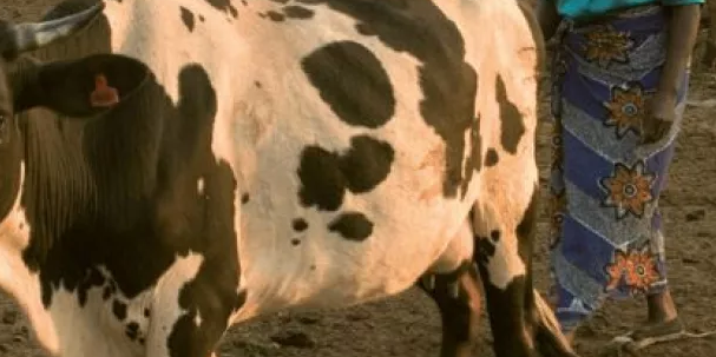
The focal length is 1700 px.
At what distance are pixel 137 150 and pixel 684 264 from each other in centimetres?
388

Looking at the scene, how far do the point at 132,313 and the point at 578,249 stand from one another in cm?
224

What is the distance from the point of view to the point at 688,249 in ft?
24.2

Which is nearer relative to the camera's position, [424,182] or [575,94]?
[424,182]

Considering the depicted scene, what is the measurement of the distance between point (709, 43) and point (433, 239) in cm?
799

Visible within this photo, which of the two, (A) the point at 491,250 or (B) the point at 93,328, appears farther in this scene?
(A) the point at 491,250

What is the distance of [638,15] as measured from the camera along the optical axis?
5.31 meters

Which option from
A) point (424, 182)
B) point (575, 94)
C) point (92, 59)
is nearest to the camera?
point (92, 59)

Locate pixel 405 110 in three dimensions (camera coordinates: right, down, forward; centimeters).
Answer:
(12, -17, 431)

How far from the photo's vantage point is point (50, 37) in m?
3.52

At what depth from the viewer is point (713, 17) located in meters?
12.0

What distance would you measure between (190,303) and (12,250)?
16.1 inches

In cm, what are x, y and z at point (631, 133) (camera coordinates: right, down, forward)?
(87, -14, 548)

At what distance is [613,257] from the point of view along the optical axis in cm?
562

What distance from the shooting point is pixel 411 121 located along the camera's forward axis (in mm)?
4313

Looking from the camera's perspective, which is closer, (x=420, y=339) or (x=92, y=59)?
(x=92, y=59)

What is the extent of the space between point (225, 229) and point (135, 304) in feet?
0.87

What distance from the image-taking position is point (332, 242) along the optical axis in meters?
4.12

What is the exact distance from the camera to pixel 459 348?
4.93m

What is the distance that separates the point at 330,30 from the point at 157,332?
0.95 metres

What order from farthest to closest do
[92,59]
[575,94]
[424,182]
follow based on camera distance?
[575,94] > [424,182] > [92,59]

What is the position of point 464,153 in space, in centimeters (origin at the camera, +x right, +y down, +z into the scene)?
(28, -7, 455)

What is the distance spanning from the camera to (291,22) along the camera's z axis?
4197 millimetres
